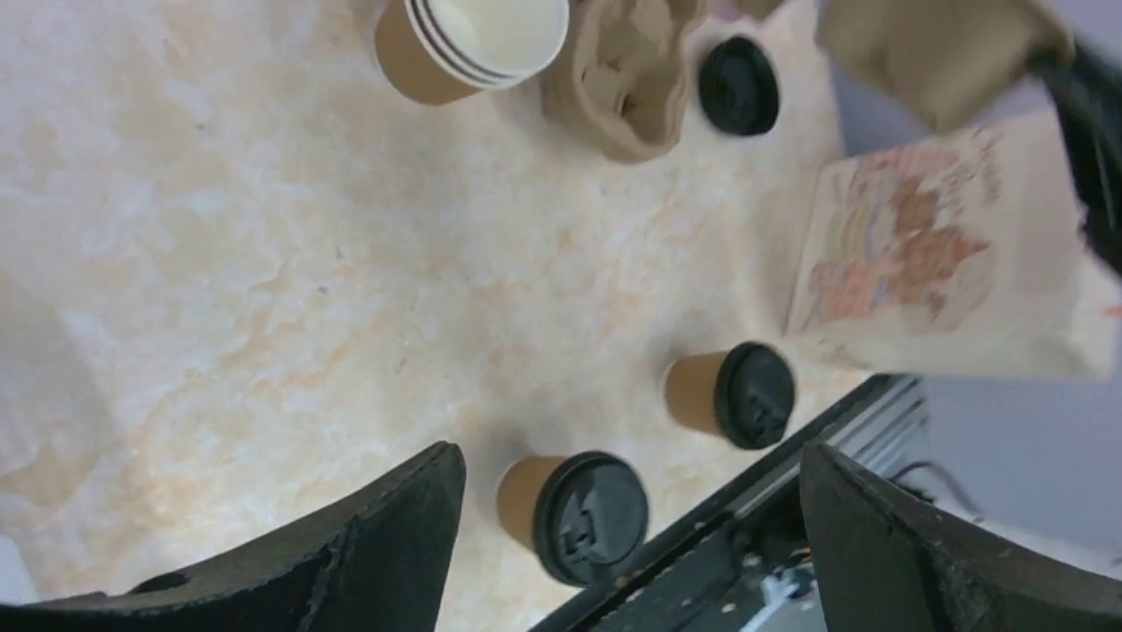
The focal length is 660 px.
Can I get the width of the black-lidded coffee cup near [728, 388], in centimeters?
Close to 10.8 cm.
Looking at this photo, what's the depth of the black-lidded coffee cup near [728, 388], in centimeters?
Roughly 51.5 cm.
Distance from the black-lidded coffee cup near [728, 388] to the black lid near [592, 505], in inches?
Straight line: 6.0 in.
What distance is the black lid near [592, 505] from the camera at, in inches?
Looks like 16.8 in.
